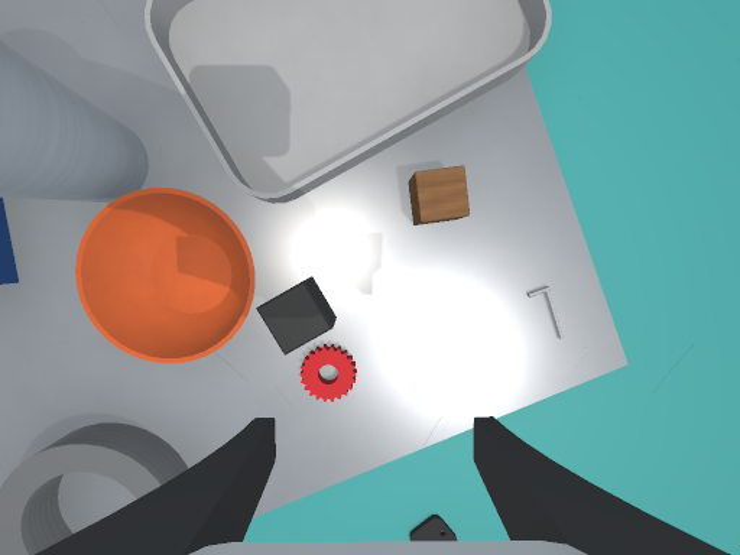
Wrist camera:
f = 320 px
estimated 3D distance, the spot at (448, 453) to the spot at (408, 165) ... 199 mm
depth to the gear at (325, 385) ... 210 mm
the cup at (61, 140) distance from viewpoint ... 138 mm
